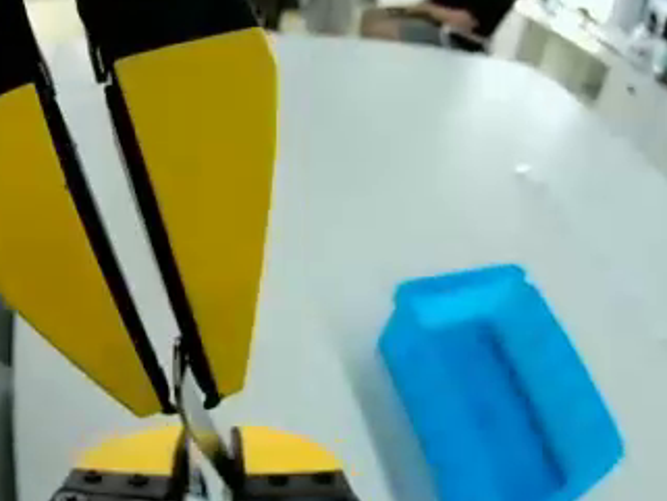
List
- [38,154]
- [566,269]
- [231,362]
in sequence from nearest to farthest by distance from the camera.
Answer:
[38,154] < [231,362] < [566,269]

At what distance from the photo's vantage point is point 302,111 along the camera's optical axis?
20.50 inches

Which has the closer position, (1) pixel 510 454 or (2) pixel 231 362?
(2) pixel 231 362

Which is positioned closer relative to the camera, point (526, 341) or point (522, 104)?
point (526, 341)

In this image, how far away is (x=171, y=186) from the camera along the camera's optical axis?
0.069 meters

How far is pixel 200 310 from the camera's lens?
79 mm

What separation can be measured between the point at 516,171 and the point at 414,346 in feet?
1.280

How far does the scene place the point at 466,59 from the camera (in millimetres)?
891

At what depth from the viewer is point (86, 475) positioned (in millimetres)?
67

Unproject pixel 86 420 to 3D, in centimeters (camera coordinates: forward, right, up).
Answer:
(20.5, -13.0, -10.0)

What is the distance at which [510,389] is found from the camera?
302mm

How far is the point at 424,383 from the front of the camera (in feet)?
0.827

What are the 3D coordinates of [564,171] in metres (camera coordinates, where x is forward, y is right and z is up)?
(0.609, 0.364, 0.106)

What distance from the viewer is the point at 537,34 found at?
9.205ft

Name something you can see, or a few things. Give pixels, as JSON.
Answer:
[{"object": "tweezers", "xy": [198, 427]}]

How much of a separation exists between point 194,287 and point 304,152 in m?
0.389

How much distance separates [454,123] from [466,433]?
0.489m
